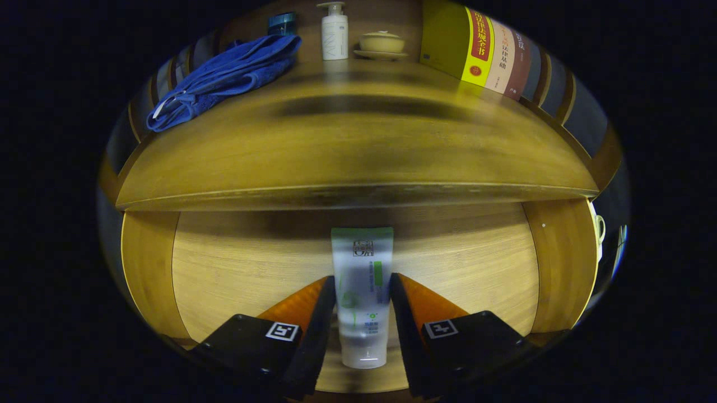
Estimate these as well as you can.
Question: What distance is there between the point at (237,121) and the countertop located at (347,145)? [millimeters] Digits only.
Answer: 82

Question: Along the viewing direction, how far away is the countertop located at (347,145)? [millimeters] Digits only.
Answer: 71

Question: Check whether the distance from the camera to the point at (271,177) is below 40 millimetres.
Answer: no

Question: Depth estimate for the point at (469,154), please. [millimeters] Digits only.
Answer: 72

